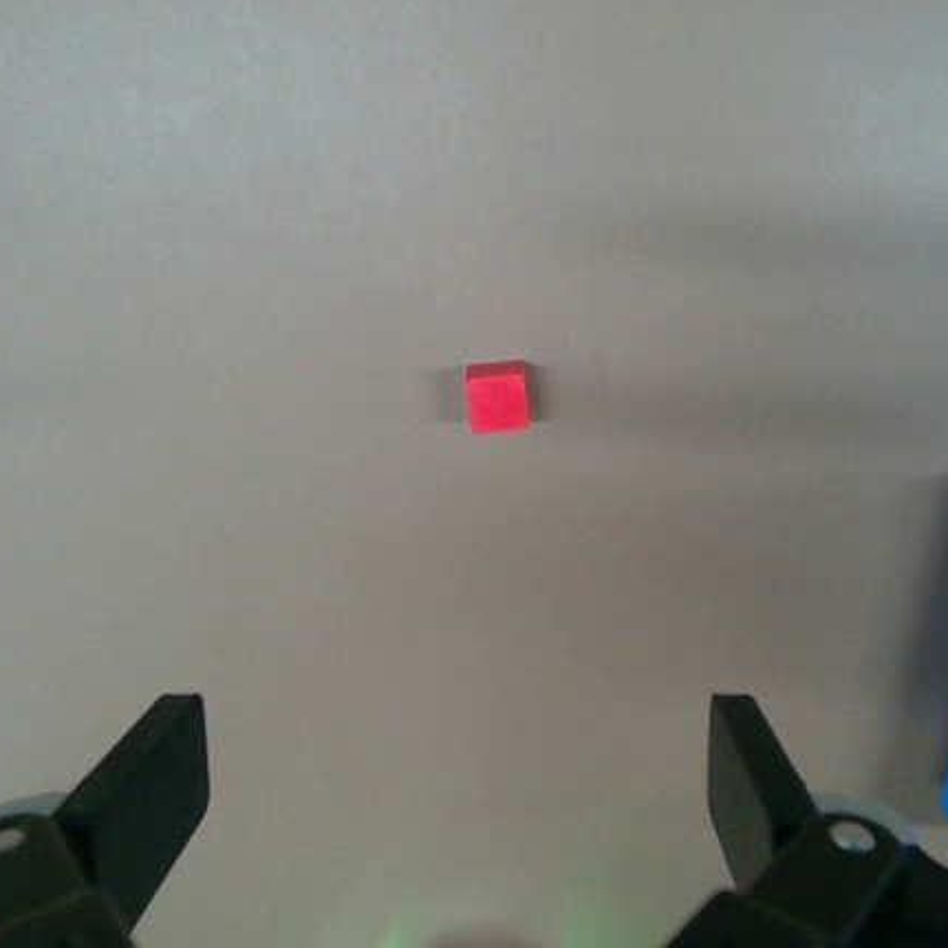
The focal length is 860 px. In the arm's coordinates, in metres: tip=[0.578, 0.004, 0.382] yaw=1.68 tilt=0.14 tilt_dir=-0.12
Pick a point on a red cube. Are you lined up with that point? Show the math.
Red cube: at (499, 406)
Going straight down, the gripper lands at: (514, 400)
Offset right in the picture ≈ -0.008 m
Offset up in the picture ≈ -0.004 m
Picture right, in the arm's axes = (cos(yaw), sin(yaw)) = (cos(1.68), sin(1.68)) = (-0.109, 0.994)
Picture up, in the arm's axes = (-sin(yaw), cos(yaw)) = (-0.994, -0.109)
Move = offset right × picture right + offset up × picture up = -0.008 × (-0.109, 0.994) + (-0.004) × (-0.994, -0.109) = (0.005, -0.008) m
New position = tip + move = (0.578, 0.004) + (0.005, -0.008) = (0.583, -0.004) m
Distance to move = √(0.005² + (-0.008)²) = 0.009 m
Lined up (within 0.02 m)? 0.009 < 0.02, so yes
